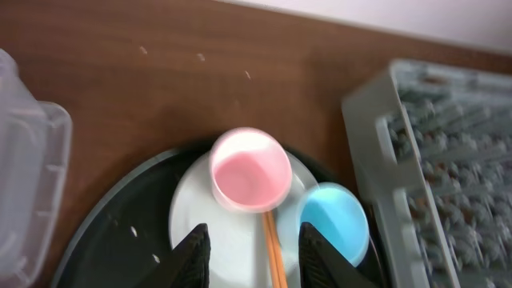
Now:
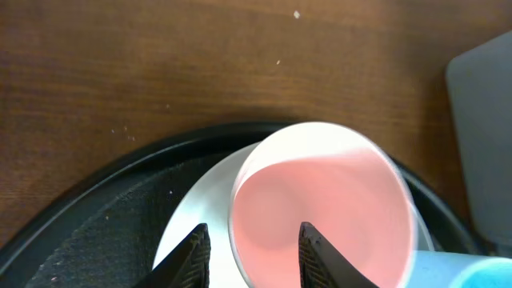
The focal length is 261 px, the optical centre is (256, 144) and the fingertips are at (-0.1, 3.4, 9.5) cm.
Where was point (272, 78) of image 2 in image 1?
[234, 112]
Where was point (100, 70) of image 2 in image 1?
[135, 112]
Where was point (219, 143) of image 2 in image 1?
[204, 147]
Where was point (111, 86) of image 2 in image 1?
[142, 121]
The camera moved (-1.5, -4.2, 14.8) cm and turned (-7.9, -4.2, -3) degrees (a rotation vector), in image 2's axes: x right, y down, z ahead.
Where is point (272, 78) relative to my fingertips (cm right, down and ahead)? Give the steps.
Match in image 1: (234, 112)
Lens distortion: small, but there's too little parallax to triangulate reliably
Estimated depth ≈ 22.0 cm
Right of the camera = (x − centre x) × depth / focal length = (272 − 256) × 22.0 / 261 = 1.3 cm
Down from the camera = (y − centre y) × depth / focal length = (78 − 144) × 22.0 / 261 = -5.6 cm
From the fingertips = (right, down, depth) − fingertips = (1.3, -5.6, 22.0) − (-0.1, 3.4, 9.5) = (1.4, -9.0, 12.5) cm
Would the fingertips close on that exact spot? no
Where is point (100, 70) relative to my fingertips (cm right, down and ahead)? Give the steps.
Match in image 1: (135, 112)
Lens distortion: small
With the camera's turn undone = (135, 112) rotated by (7.9, 4.2, 3) degrees = (157, 70)
Disparity in x = 157 − 100 = 57 px
Pixels from centre = 157 − 256 = -99 px
Depth = (focal length × move right − pixels from centre × move ahead) / disparity = (261 × (-1.5) − (-99) × 14.8) / 57 = (-391.5 − (-1465.2)) / 57 = 1073.7 / 57 = 18.8 cm
Right of the camera ≈ -11.4 cm
Down from the camera ≈ -5.4 cm
From the fingertips = (right, down, depth) − fingertips = (-11.4, -5.4, 18.8) − (-0.1, 3.4, 9.5) = (-11.3, -8.8, 9.3) cm
Would the fingertips close on that exact spot? no
